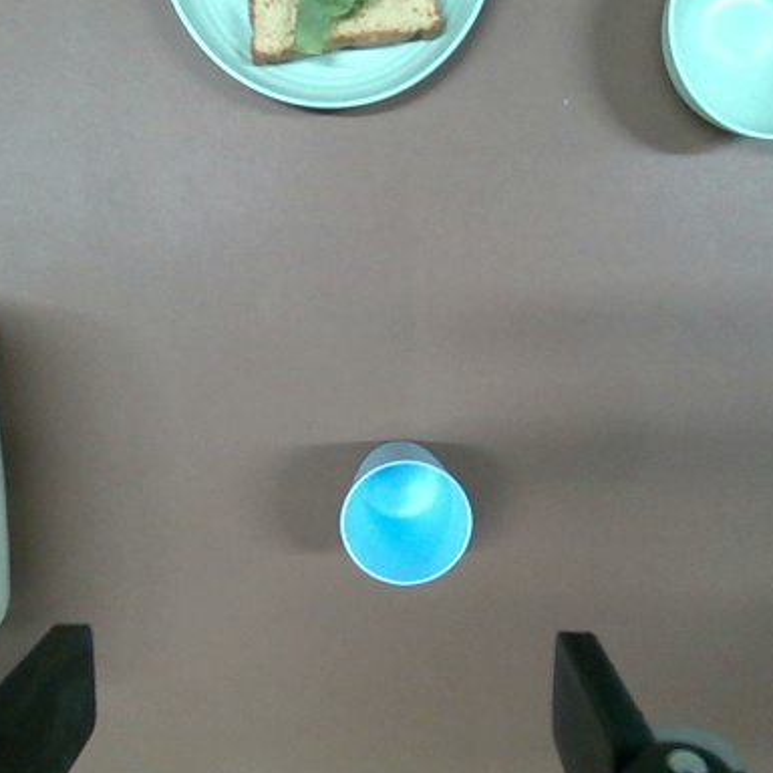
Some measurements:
TCP lateral offset to the cup located at (405, 512): 31 millimetres to the right.
the cup located at (405, 512) offset from the jaw tips along pointing direction: 360 millimetres.
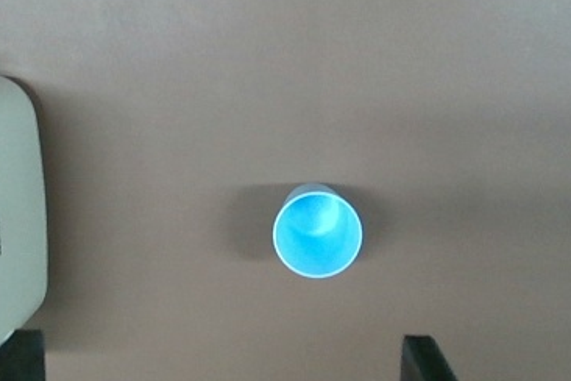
TCP lateral offset to the cup located at (317, 227): 64 millimetres to the right.
the cup located at (317, 227) offset from the jaw tips along pointing direction: 427 millimetres.
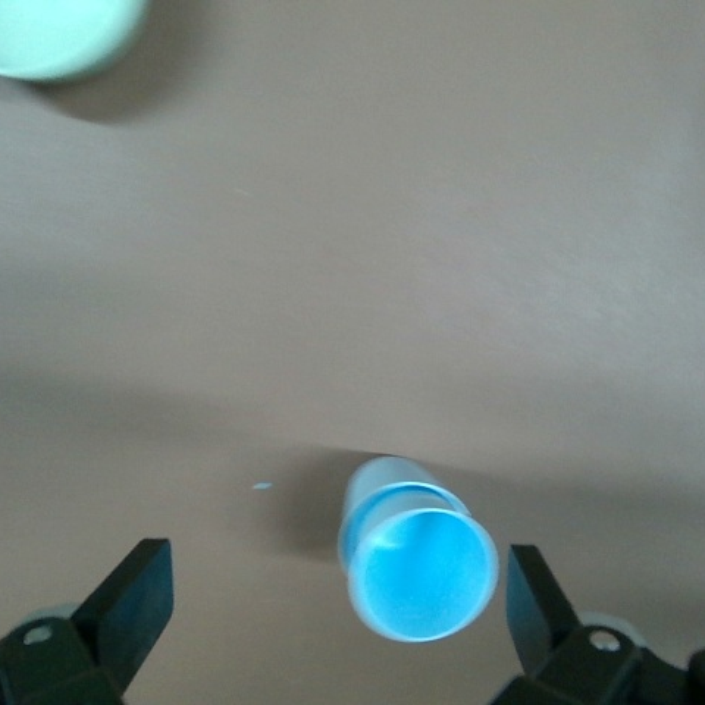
TCP lateral offset to the cup located at (435, 536): 49 millimetres to the right.
the cup located at (435, 536) offset from the jaw tips along pointing direction: 204 millimetres.
